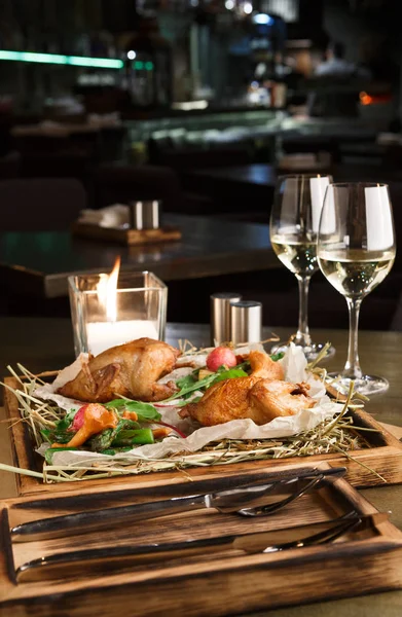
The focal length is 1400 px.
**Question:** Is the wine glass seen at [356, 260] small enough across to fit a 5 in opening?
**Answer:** Yes.

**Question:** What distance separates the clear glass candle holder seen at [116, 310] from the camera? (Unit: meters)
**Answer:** About 1.404 m from the camera.

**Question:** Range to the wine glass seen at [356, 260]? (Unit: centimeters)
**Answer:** 130.3 cm, roughly.

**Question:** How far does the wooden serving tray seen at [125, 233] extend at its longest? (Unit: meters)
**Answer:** It measures roughly 0.194 m.

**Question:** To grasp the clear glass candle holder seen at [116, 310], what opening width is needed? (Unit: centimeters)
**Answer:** 9.8 cm or so.

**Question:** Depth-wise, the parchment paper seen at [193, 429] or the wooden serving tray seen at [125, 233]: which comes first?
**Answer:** Should be the parchment paper.

